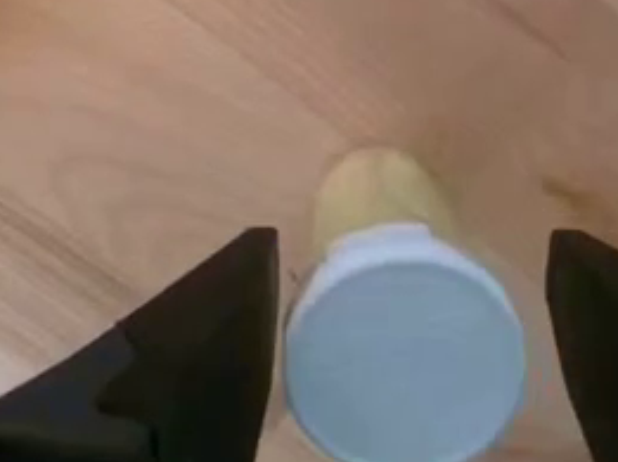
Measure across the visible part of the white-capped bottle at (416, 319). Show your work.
Physical size ≈ 2.5 cm
Edges: (300, 292), (523, 344)
Apparent size = √((523 − 300)² + (344 − 292)²) = 229 px
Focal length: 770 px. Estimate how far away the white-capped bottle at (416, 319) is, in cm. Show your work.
Distance from the camera = focal length × physical size ÷ apparent size = 770 × 2.5 ÷ 229 = 8.4 cm
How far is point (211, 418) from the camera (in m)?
0.07
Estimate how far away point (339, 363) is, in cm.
8.1
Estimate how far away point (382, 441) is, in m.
0.08
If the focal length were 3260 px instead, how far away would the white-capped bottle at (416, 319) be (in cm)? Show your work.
Distance from the camera = focal length × physical size ÷ apparent size = 3260 × 2.5 ÷ 229 = 35.6 cm
